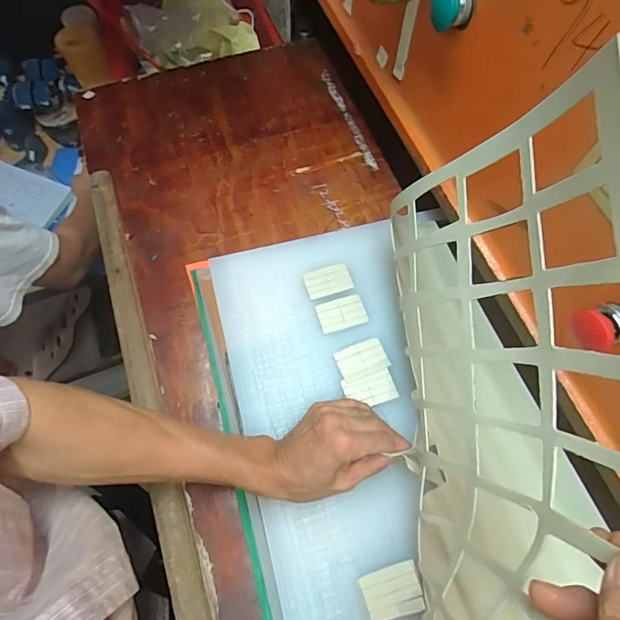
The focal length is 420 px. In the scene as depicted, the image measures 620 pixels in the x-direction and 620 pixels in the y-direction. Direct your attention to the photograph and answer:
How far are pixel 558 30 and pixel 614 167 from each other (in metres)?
0.179

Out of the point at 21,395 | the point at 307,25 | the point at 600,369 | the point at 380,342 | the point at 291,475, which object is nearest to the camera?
the point at 600,369

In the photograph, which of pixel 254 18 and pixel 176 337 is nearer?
pixel 176 337

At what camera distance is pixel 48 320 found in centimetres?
126.2

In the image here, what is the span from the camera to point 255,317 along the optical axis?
0.523m

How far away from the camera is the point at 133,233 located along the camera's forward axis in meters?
0.609

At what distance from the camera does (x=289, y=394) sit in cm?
48.2

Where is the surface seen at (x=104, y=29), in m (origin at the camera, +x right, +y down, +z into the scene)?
(-0.429, -0.585, 0.874)

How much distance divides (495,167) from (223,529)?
46.5 cm

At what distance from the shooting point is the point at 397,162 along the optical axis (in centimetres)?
65.2

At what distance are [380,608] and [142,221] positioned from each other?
0.563m

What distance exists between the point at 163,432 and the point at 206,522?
0.499 feet

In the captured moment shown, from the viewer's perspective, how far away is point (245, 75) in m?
0.738

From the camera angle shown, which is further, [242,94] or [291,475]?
[242,94]

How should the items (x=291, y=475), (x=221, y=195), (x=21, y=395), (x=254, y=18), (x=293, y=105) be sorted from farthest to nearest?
(x=254, y=18) → (x=293, y=105) → (x=221, y=195) → (x=291, y=475) → (x=21, y=395)

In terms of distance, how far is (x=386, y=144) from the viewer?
667 millimetres

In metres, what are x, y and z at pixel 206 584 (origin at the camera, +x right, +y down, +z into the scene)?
(-0.106, 0.281, 0.429)

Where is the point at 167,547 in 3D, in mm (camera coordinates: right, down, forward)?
(-146, 244, 431)

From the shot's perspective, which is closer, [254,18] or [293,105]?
[293,105]

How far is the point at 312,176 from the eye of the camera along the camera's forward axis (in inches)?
26.14

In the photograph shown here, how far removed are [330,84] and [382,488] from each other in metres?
0.658

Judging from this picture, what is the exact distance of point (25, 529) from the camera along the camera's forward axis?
293 mm

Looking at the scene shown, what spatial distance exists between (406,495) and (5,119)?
1.057 meters
